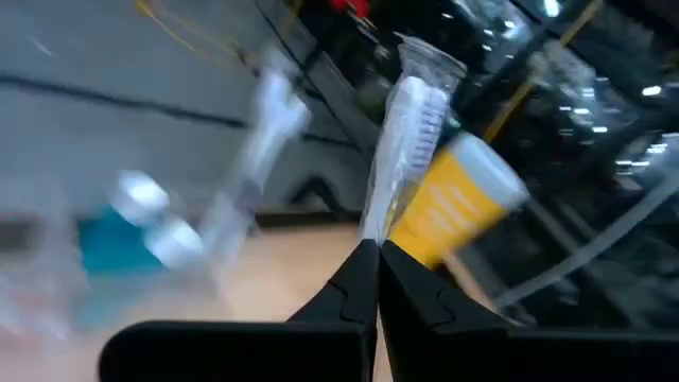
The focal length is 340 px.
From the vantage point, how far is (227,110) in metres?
2.100

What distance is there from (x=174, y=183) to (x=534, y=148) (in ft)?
9.434

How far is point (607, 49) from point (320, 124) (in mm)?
2317

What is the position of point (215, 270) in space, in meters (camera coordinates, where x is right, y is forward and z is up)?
(-0.122, 0.329, -0.073)

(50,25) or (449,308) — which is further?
(50,25)

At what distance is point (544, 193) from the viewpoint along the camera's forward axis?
90.0cm

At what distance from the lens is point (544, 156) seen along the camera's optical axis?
2.966 metres

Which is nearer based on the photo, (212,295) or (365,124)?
(212,295)

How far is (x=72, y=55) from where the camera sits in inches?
62.14

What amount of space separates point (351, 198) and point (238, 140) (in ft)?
2.747

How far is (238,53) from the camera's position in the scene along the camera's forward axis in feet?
8.864

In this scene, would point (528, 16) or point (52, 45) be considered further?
point (528, 16)

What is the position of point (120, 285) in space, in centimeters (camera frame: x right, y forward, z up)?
(-17.1, 26.2, -7.0)

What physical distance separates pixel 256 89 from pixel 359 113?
1.373m

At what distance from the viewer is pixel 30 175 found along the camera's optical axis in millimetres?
1122

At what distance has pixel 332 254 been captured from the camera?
0.458 meters

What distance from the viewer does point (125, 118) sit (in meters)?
1.540

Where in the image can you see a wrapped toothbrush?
[408,126]
